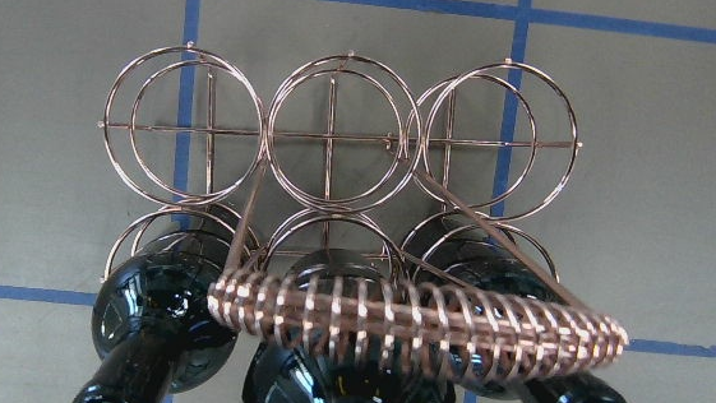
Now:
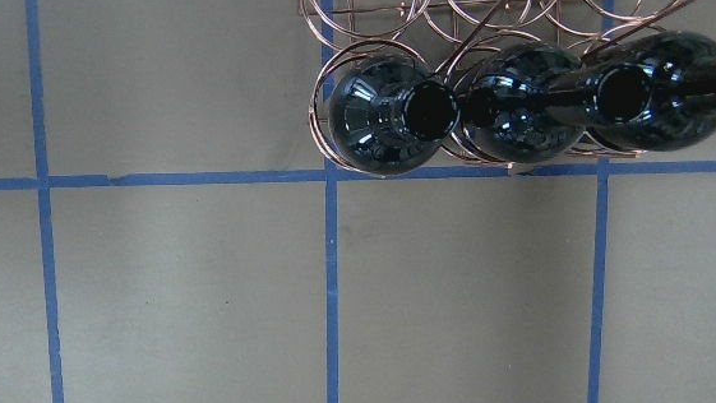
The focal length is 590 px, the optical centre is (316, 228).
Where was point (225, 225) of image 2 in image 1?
[47, 347]
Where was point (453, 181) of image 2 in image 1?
hidden
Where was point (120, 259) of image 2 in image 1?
out of view
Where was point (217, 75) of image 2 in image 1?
[52, 184]
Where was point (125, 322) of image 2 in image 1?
out of view
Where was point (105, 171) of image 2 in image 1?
out of view
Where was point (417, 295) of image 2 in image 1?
out of view
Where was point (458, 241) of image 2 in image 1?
hidden
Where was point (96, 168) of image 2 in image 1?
out of view
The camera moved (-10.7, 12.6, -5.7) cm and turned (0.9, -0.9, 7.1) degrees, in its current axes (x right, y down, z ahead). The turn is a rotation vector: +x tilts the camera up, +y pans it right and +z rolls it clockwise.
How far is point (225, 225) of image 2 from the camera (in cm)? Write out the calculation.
In image 1: (47, 347)
Lens distortion: small
Corrected for the turn = (47, 347) rotated by (-0.9, 0.9, -7.1) degrees = (74, 388)
Shift in y = 388 - 225 = 163 px
Pixels from centre = 388 - 228 = 160 px
Depth = (focal length * move down - pixels from centre * move ahead) / shift = (590 * 12.6 - 160 * (-5.7)) / 163 = (7434 - (-912)) / 163 = 8346 / 163 = 51.2 cm
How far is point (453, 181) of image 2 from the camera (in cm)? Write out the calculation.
In image 1: hidden, so can't triangulate
Estimated depth ≈ 51.1 cm
